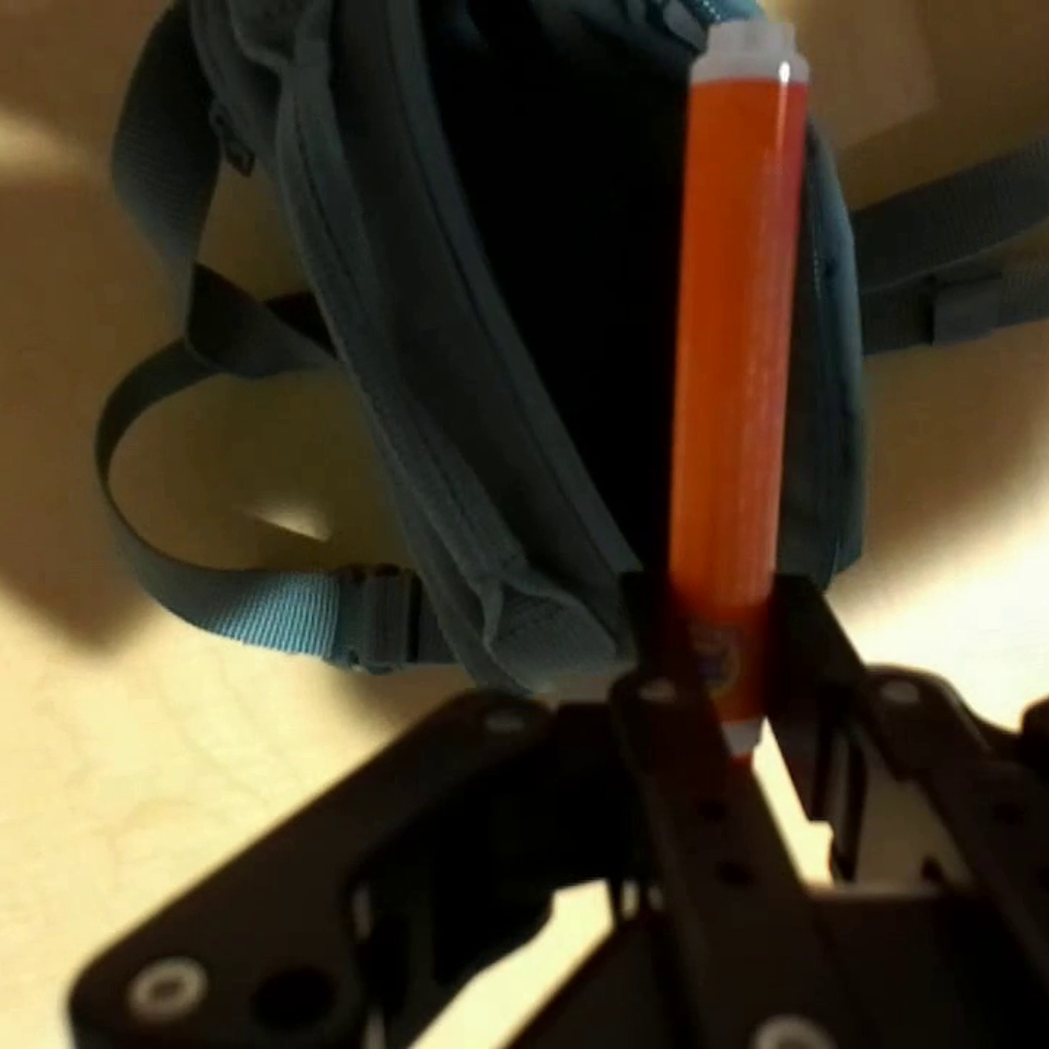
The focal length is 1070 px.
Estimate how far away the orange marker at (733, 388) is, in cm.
14.6
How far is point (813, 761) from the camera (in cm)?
13.9
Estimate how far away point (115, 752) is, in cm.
37.9
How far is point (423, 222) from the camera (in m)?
0.199
